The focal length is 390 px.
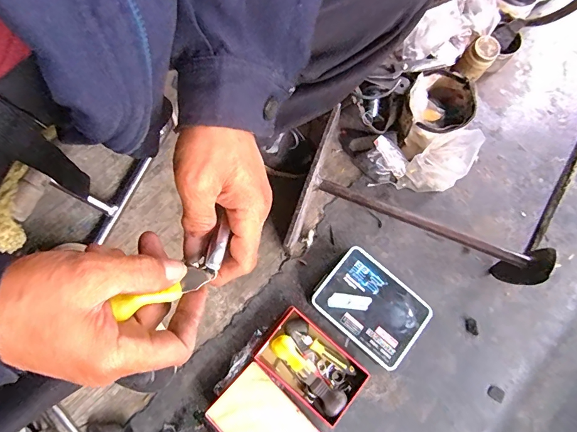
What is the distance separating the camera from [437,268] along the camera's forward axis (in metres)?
0.651

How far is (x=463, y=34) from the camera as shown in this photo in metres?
0.631

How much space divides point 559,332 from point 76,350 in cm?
70.5

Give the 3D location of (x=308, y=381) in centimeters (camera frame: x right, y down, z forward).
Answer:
(2.9, 24.1, 58.1)

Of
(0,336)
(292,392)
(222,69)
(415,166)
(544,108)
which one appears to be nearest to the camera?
(0,336)

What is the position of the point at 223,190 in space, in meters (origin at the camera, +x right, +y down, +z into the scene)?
(-0.046, -0.018, 0.274)

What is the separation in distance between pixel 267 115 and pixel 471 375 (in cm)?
53.9

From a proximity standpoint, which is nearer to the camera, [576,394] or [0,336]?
[0,336]

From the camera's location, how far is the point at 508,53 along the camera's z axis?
66.6cm

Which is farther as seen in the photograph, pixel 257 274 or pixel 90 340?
pixel 257 274

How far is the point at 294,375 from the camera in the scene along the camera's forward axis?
0.601 m

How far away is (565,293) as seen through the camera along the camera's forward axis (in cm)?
64.7

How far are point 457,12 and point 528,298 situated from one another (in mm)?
474

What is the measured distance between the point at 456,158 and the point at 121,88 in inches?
23.02

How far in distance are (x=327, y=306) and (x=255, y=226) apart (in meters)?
0.333

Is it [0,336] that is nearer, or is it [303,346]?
[0,336]

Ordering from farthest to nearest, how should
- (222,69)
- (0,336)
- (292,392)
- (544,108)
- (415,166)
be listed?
(544,108) > (415,166) > (292,392) > (222,69) > (0,336)

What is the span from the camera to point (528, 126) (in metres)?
0.700

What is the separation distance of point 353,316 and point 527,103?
507mm

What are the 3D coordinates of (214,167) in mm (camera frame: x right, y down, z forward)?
(-51, -34, 265)

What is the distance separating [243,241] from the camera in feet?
0.941

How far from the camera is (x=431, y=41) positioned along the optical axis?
618 mm

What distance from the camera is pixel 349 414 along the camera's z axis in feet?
1.961
